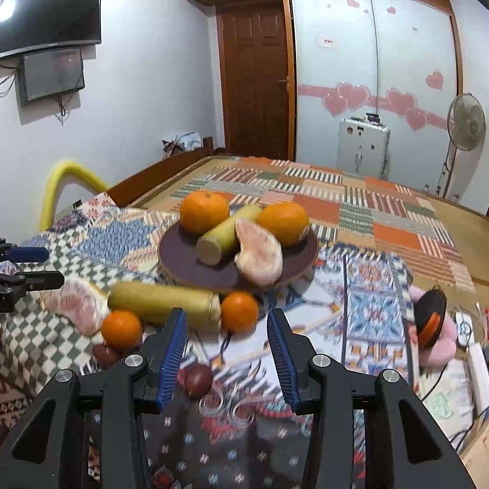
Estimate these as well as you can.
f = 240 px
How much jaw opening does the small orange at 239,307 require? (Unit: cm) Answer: 3.2
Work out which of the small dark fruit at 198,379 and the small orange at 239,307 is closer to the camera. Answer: small dark fruit
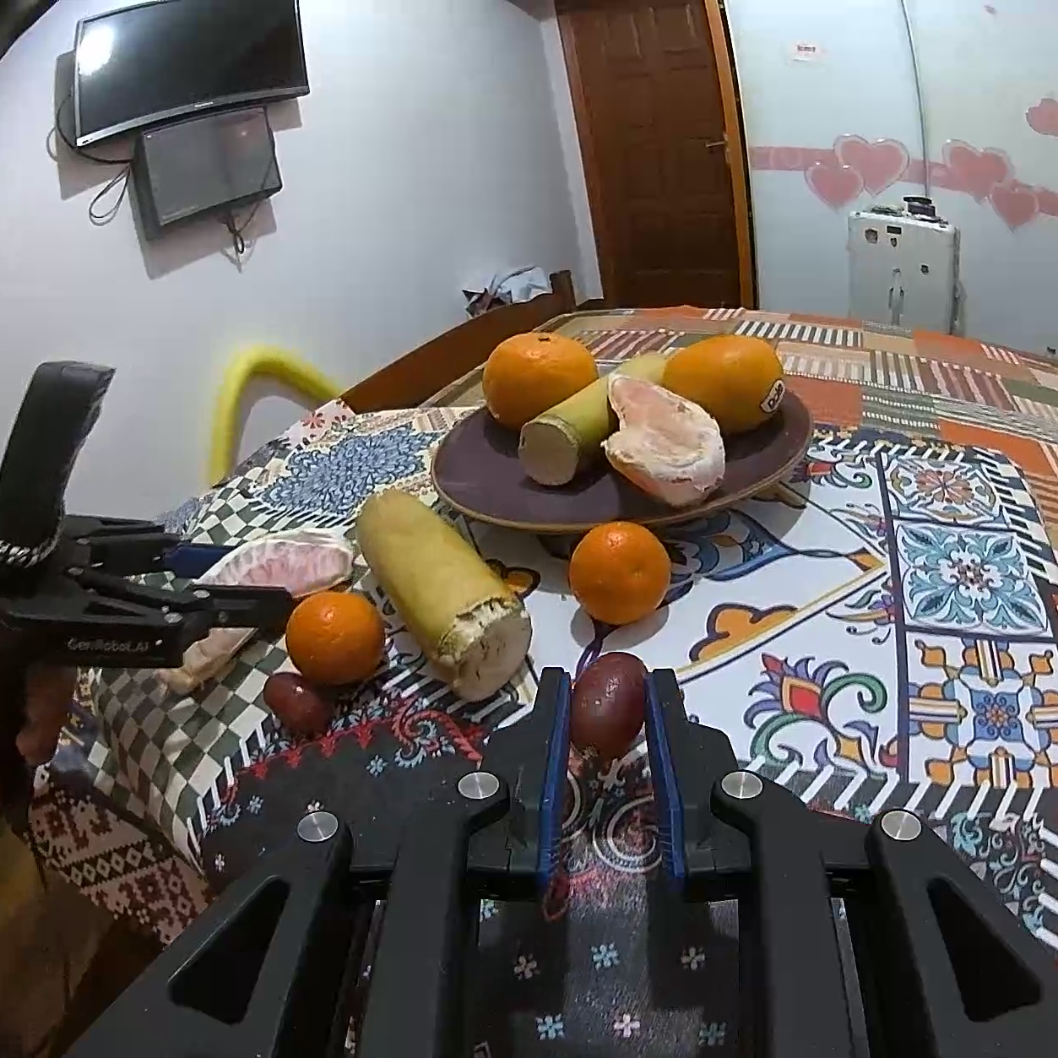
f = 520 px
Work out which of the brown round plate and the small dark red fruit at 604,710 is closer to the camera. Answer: small dark red fruit
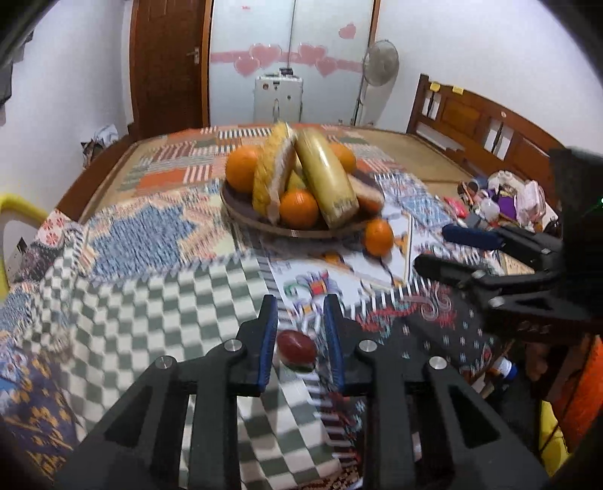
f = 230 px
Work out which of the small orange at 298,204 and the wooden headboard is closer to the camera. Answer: small orange
